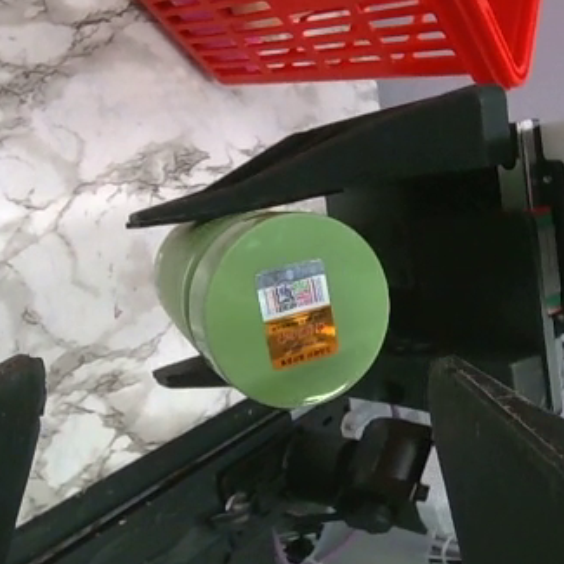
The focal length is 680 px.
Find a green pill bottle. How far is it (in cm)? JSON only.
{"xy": [280, 295], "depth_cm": 16.6}
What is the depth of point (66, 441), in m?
0.44
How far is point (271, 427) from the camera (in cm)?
61.5
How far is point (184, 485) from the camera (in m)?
0.53
